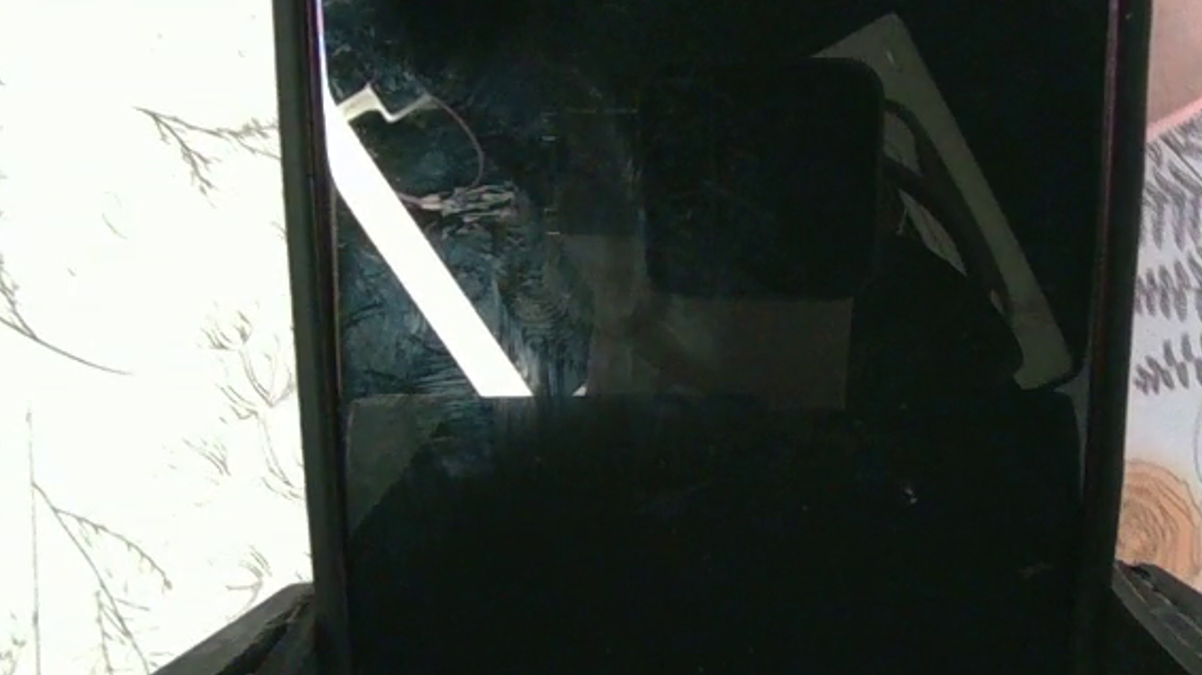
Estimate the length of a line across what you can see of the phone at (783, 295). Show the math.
True size ≈ 9.0 cm
Endpoints: (296, 295), (1128, 295)
Apparent size = 1128 - 296 = 832 px
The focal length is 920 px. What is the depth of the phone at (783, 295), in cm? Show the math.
Depth = focal length * true size / apparent size = 920 * 9.0 / 832 = 10.0 cm
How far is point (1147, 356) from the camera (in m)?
0.22
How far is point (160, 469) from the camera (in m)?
0.18
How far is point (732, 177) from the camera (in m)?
0.10
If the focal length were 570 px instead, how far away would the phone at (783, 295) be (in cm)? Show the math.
Depth = focal length * true size / apparent size = 570 * 9.0 / 832 = 6.2 cm
